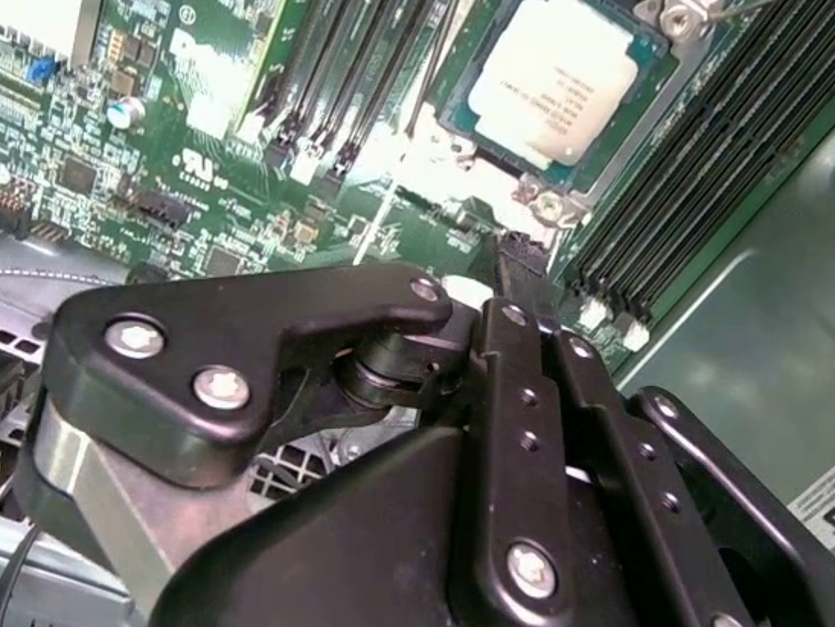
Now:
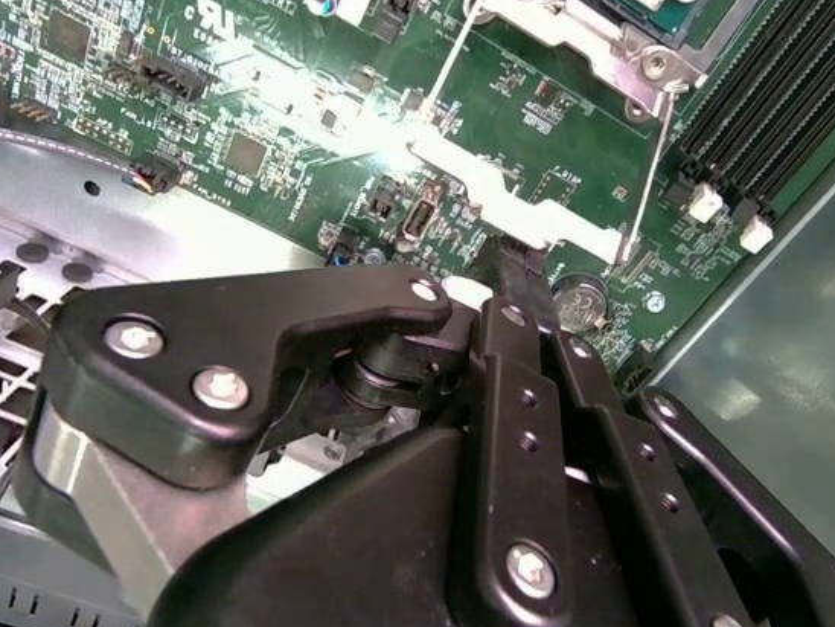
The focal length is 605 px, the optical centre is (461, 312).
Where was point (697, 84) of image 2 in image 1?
[584, 221]
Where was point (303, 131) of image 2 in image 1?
[270, 249]
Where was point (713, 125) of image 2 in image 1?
[600, 250]
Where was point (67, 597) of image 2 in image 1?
[76, 625]
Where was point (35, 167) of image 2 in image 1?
[48, 264]
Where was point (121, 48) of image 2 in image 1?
[120, 185]
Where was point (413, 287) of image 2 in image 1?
on the gripper
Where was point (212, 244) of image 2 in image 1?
hidden
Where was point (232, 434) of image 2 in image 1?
on the gripper
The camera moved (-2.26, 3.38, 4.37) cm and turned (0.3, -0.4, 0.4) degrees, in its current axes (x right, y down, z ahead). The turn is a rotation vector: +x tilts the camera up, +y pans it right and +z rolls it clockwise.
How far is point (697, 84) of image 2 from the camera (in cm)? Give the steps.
Match in image 1: (584, 221)
Lens distortion: small
Without the rotation = (584, 221) rotated by (-0.3, 0.4, -0.4) degrees = (588, 223)
Shift in y = 223 - 84 = 139 px
Pixels from centre = 223 - 312 = -89 px
Depth = (focal length * move down - pixels from centre * move ahead) / shift = (605 * 3.38 - (-89) * 4.37) / 139 = (2044.9 - (-388.93)) / 139 = 2433.83 / 139 = 17.5 cm
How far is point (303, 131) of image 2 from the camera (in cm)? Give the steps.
Match in image 1: (270, 249)
Lens distortion: small
Without the rotation = (270, 249) rotated by (-0.3, 0.4, -0.4) degrees = (274, 254)
Shift in y = 254 - 131 = 123 px
Pixels from centre = 254 - 312 = -58 px
Depth = (focal length * move down - pixels from centre * move ahead) / shift = (605 * 3.38 - (-58) * 4.37) / 123 = (2044.9 - (-253.46)) / 123 = 2298.36 / 123 = 18.7 cm
